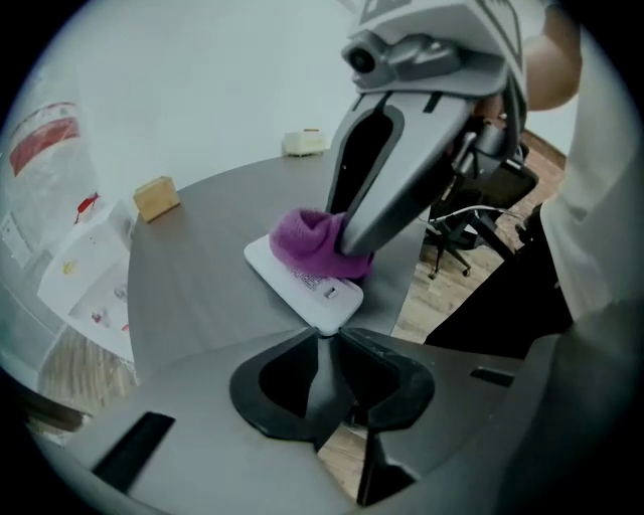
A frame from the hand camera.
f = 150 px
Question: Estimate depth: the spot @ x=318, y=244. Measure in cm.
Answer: 9.7

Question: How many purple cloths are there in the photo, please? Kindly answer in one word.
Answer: One

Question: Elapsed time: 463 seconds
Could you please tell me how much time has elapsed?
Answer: The elapsed time is 463 seconds.

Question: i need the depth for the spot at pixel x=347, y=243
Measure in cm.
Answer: 9.8

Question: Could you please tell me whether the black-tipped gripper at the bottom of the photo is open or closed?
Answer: Its tips look closed.

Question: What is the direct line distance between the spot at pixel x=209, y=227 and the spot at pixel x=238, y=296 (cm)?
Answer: 16.9

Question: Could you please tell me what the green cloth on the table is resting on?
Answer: The cloth is purple, not green; it's on a white object.

